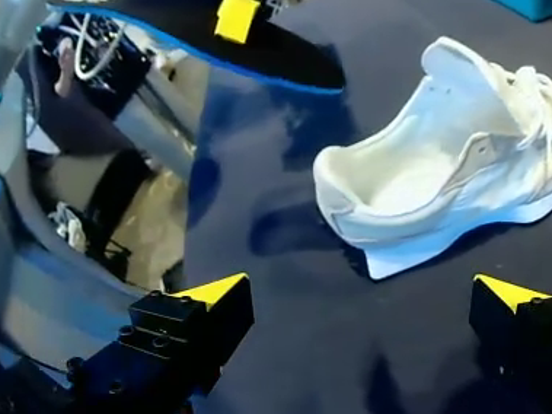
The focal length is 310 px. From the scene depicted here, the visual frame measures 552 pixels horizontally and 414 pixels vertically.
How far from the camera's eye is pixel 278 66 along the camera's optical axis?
186 millimetres

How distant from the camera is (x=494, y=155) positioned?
0.516 ft

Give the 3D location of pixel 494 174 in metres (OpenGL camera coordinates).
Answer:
(0.145, 0.019, -0.167)

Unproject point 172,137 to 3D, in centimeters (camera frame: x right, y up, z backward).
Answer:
(-61.5, 37.2, -168.1)

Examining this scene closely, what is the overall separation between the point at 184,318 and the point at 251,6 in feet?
0.650

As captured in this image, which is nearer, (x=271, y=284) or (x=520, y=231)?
(x=520, y=231)

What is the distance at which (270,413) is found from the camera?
25.8cm

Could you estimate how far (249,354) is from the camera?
0.303 meters

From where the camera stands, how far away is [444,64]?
0.170m

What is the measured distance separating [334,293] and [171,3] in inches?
11.24

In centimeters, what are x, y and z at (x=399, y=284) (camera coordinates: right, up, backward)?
(10.6, -7.2, -25.2)

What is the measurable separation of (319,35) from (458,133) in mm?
473

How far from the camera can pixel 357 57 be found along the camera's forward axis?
462 millimetres

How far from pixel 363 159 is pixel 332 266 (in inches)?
4.58

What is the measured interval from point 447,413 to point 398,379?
0.052m

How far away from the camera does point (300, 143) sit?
1.373 ft

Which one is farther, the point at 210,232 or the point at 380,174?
the point at 210,232

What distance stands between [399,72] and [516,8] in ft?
0.835

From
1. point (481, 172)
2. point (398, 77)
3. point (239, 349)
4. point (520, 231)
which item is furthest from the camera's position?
point (398, 77)

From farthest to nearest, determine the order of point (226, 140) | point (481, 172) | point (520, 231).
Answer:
point (226, 140) > point (520, 231) > point (481, 172)

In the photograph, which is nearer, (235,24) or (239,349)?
(235,24)

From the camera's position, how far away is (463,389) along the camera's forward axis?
177mm

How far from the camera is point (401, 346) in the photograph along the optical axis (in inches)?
8.87
